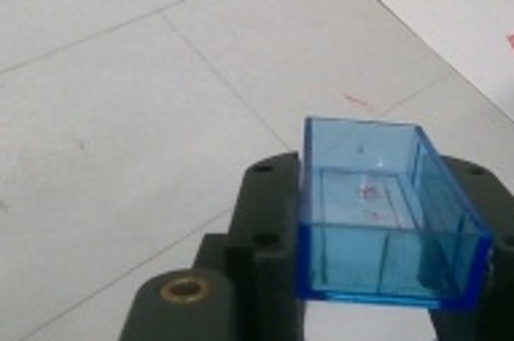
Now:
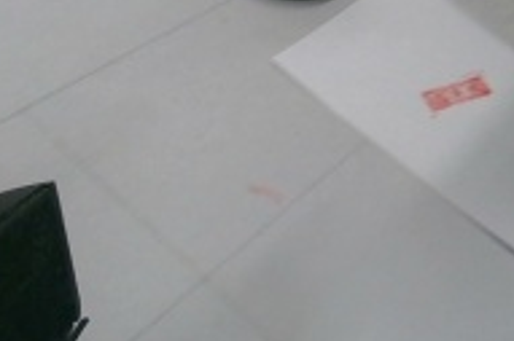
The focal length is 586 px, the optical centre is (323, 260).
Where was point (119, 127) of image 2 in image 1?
[238, 34]
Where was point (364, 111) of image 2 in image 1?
[453, 45]
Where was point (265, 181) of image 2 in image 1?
[359, 92]
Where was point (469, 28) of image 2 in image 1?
out of view
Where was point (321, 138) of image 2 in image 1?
[412, 63]
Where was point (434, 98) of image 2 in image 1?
out of view
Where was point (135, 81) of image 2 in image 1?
out of view
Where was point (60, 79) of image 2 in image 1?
out of view
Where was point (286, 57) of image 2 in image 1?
out of view
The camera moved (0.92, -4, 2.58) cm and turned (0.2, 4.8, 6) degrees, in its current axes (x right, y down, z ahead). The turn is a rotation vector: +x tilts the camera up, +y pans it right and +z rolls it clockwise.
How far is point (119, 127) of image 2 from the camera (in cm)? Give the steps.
Match in image 1: (238, 34)
Lens distortion: small
Without the rotation = (238, 34) rotated by (-0.2, -4.8, -6) degrees = (164, 45)
Parallax in y = 45 − 127 = -82 px
Pixels from centre = 45 − 260 = -215 px
Depth = (focal length × move down − pixels from centre × move ahead) ÷ parallax = (586 × (-4) − (-215) × 2.58) ÷ (-82) = (-2344 − (-554.7)) ÷ (-82) = -1789.3 ÷ (-82) = 21.8 cm
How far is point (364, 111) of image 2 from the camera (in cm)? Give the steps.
Match in image 1: (453, 45)
Lens distortion: small
Without the rotation = (453, 45) rotated by (-0.2, -4.8, -6) degrees = (380, 40)
Parallax in y = 40 − 111 = -71 px
Pixels from centre = 40 − 260 = -220 px
Depth = (focal length × move down − pixels from centre × move ahead) ÷ parallax = (586 × (-4) − (-220) × 2.58) ÷ (-71) = (-2344 − (-567.6)) ÷ (-71) = -1776.4 ÷ (-71) = 25.0 cm
